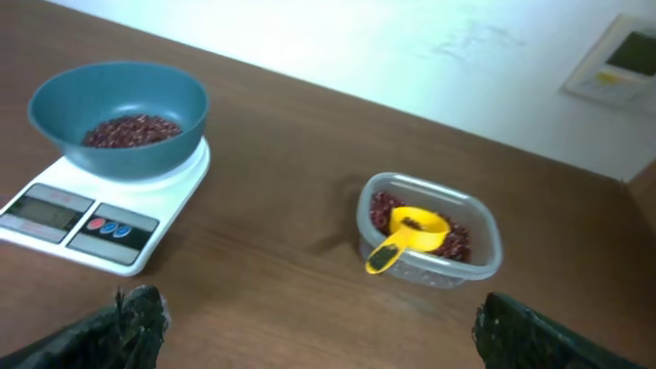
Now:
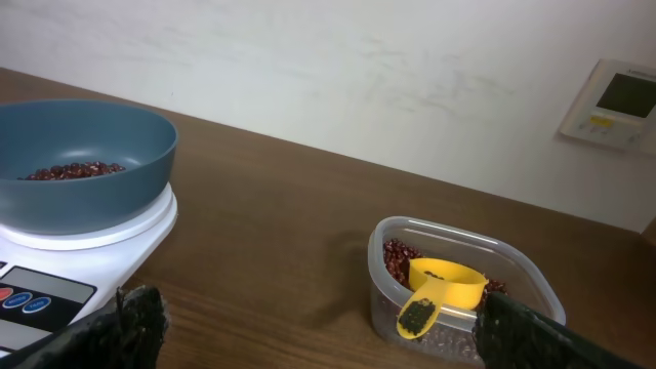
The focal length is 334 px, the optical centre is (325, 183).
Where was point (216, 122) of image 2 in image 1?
[237, 60]
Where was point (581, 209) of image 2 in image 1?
[573, 158]
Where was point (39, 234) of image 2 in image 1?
[114, 180]
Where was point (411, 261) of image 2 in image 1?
[393, 210]
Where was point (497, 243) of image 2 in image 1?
[467, 197]
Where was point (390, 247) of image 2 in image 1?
[378, 197]
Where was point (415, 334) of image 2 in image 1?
[377, 270]
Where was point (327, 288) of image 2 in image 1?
[328, 224]
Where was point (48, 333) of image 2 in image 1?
[134, 251]
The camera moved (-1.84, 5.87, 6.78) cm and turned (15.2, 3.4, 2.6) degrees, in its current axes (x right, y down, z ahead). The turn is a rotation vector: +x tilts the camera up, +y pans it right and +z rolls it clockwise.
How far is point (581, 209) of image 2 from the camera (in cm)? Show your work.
Same point in image 1: (573, 158)
Lens distortion: small
Without the rotation = (573, 158) rotated by (-15.2, -3.4, -2.6) degrees = (547, 236)
Parallax in x = 547 - 581 = -34 px
Pixels from centre = 547 - 325 = 222 px
Depth = (focal length * move right - pixels from centre * move ahead) / parallax = (334 * (-1.84) - 222 * 6.78) / (-34) = (-614.56 - 1505.16) / (-34) = -2119.72 / (-34) = 62.3 cm
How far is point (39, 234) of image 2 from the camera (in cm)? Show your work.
Same point in image 1: (114, 180)
Lens distortion: small
Without the rotation = (114, 180) rotated by (-15.2, -3.4, -2.6) degrees = (78, 283)
Parallax in y = 283 - 234 = 49 px
Pixels from centre = 283 - 183 = 100 px
Depth = (focal length * move down - pixels from centre * move ahead) / parallax = (334 * 5.87 - 100 * 6.78) / 49 = (1960.58 - 678) / 49 = 1282.58 / 49 = 26.2 cm
